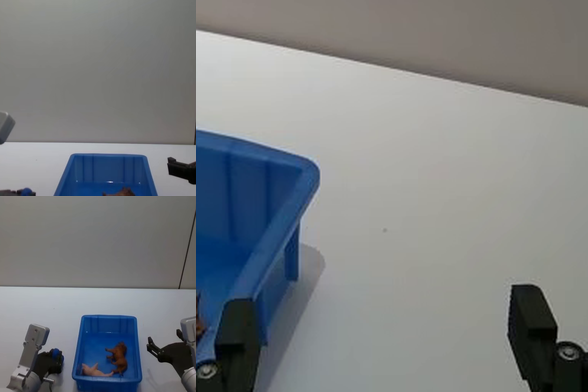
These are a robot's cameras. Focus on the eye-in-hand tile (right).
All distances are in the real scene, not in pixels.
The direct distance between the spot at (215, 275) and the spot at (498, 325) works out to 0.164 meters.
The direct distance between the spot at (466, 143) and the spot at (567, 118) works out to 0.104 meters.
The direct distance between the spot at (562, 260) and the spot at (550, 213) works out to 0.044 meters.
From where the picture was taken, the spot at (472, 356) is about 0.333 meters away.
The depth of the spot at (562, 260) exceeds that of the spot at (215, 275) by 0.054 meters.
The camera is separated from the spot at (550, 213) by 0.429 meters.
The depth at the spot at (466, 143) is 0.478 meters.
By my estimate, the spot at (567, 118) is 0.520 meters from the camera.
